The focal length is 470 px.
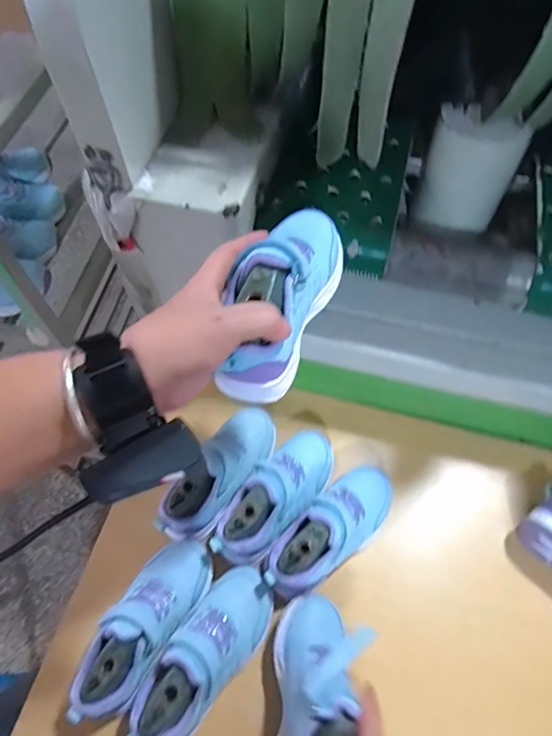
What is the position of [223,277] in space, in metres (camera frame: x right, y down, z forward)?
(-0.038, -0.066, 0.348)

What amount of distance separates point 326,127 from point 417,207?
6.51 inches

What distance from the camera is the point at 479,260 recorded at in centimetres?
47.4

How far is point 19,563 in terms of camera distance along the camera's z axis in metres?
1.263

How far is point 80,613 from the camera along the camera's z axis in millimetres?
529

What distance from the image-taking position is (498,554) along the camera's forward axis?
568 millimetres

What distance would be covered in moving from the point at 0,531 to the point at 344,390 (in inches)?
45.84

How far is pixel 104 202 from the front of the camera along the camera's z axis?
442 mm

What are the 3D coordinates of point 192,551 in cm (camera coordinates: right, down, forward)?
(-9.3, 20.4, 52.8)

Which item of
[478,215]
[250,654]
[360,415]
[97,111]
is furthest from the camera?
[360,415]

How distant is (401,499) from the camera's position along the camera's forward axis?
23.53 inches

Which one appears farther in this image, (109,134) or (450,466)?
(450,466)

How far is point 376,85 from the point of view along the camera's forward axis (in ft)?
1.470

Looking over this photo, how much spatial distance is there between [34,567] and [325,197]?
1246mm

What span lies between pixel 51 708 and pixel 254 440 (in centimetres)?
34.3

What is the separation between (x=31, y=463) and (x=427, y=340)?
0.443 metres

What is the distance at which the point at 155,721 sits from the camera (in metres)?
0.415

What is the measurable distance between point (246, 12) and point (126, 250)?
0.795ft

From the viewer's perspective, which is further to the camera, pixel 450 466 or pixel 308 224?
pixel 450 466

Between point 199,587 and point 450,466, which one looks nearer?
point 199,587

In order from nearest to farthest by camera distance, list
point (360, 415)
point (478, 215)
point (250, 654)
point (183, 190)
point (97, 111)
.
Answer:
point (97, 111), point (183, 190), point (250, 654), point (478, 215), point (360, 415)

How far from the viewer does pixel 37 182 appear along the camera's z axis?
719mm

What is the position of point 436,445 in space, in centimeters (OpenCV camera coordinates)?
(20.8, 10.0, 61.3)
